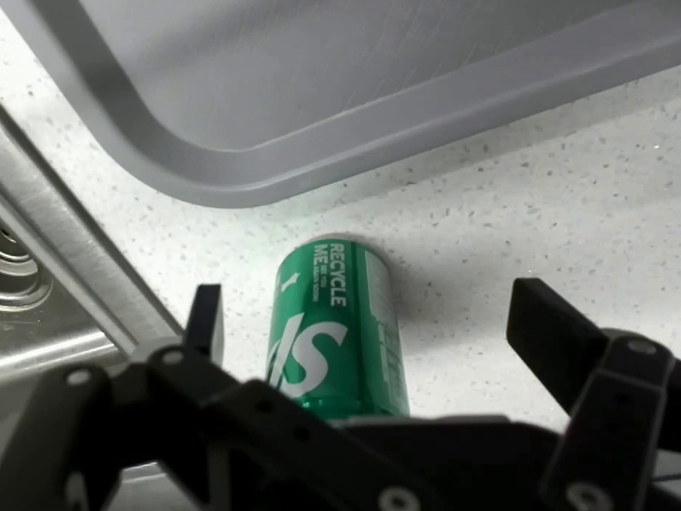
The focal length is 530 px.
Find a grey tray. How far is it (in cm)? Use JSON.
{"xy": [252, 90], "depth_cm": 21.1}
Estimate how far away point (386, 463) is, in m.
0.075
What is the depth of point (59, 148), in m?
0.239
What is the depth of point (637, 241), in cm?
24.2
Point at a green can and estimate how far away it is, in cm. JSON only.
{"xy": [334, 345], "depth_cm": 19.8}
